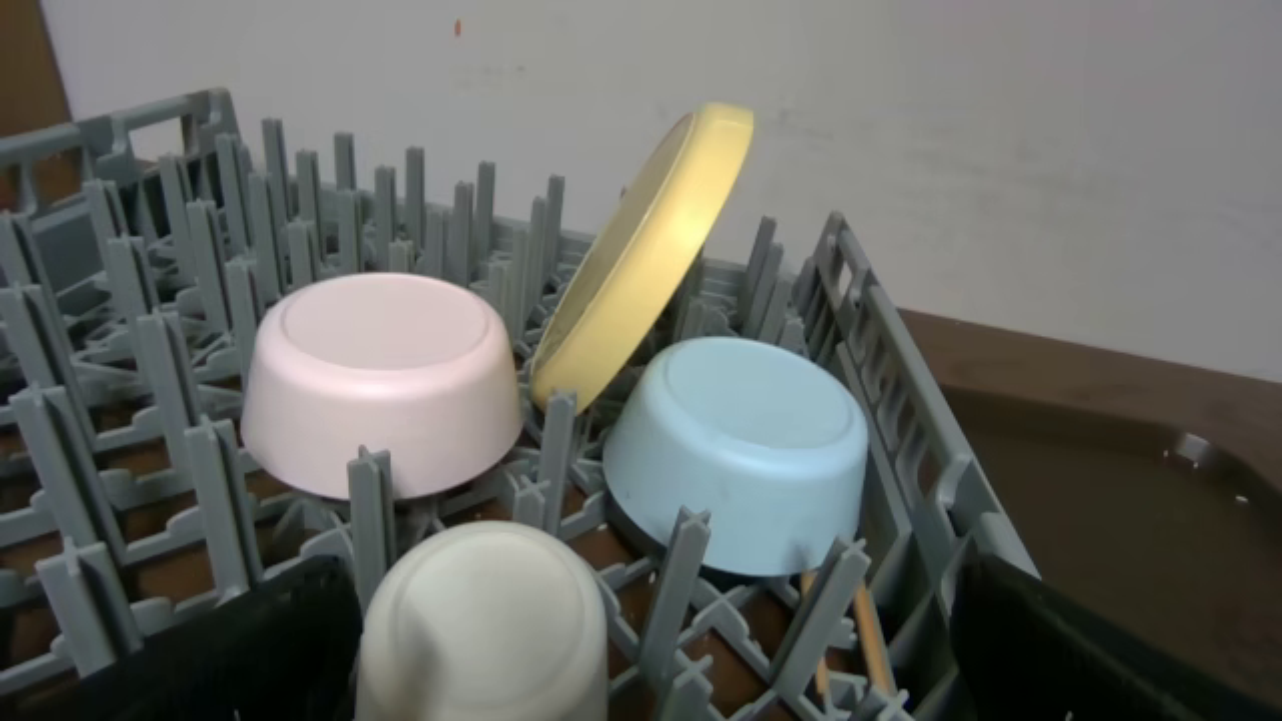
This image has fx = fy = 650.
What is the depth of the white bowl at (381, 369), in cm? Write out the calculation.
True span ≈ 10.3 cm
Edge pixels: (247, 385), (515, 385)
Apparent span = 515 − 247 = 268 px
Depth = focal length × true span ÷ apparent span = 650 × 10.3 ÷ 268 = 25.0 cm
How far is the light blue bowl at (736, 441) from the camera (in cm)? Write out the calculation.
True span ≈ 10.3 cm
Edge pixels: (627, 402), (858, 509)
Apparent span = √((858 − 627)² + (509 − 402)²) = 255 px
Depth = focal length × true span ÷ apparent span = 650 × 10.3 ÷ 255 = 26.3 cm
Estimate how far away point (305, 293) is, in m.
0.277
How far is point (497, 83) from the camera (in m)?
0.549
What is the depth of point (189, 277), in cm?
41.7
